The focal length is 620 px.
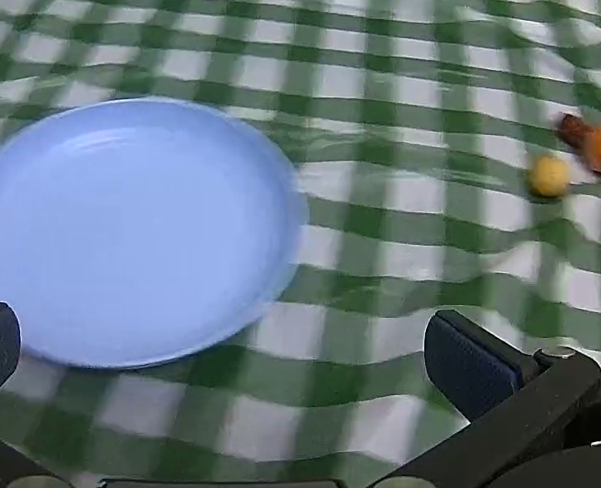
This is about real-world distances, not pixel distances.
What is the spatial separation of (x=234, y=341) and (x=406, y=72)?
0.903 feet

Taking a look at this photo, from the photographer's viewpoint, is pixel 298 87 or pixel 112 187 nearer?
pixel 112 187

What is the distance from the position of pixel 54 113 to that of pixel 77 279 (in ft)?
0.51

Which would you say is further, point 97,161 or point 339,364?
point 97,161

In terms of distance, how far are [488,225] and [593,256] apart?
0.252 feet

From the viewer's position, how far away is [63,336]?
307 millimetres

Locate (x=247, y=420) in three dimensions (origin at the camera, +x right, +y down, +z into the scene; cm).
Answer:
(-2.4, 8.6, 29.2)

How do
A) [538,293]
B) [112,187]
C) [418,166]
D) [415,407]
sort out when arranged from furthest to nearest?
[418,166] > [112,187] > [538,293] > [415,407]

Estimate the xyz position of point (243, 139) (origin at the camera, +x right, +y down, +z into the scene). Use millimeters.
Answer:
(-36, -67, 392)

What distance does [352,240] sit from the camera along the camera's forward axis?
371 millimetres

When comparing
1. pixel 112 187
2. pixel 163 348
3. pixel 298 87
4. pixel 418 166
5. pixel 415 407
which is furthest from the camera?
pixel 298 87

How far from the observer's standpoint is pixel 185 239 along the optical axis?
358mm

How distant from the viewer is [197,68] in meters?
0.47

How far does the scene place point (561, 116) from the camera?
45.4cm

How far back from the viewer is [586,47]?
515mm

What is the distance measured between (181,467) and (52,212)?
0.18 meters

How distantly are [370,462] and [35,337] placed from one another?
178mm

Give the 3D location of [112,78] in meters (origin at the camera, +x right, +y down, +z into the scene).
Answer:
(-0.145, -0.127, 0.453)

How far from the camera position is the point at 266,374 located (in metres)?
0.31

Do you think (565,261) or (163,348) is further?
(565,261)

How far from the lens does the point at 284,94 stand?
46.0 cm

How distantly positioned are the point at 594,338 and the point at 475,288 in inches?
3.39

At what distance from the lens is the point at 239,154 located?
1.279 feet
